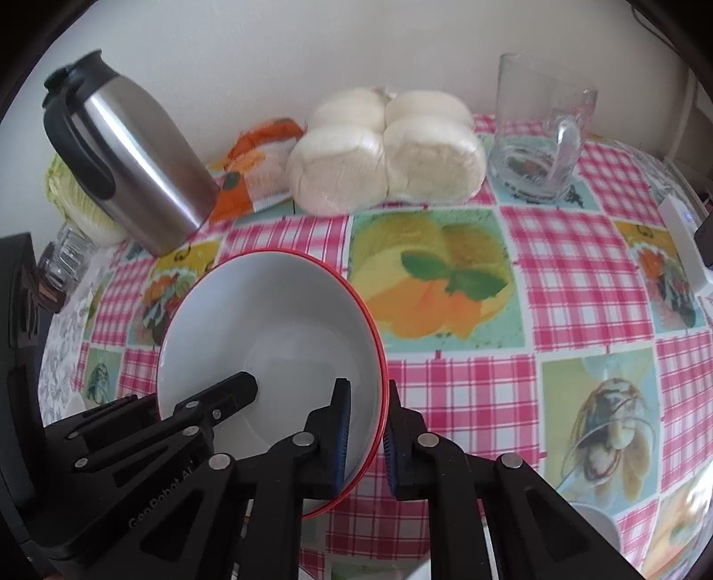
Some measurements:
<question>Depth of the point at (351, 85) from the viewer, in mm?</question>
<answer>268 millimeters</answer>
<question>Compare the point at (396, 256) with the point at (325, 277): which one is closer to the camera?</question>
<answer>the point at (325, 277)</answer>
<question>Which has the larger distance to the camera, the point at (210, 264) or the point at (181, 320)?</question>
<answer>the point at (210, 264)</answer>
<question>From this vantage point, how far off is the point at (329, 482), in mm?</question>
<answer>64 millimeters</answer>
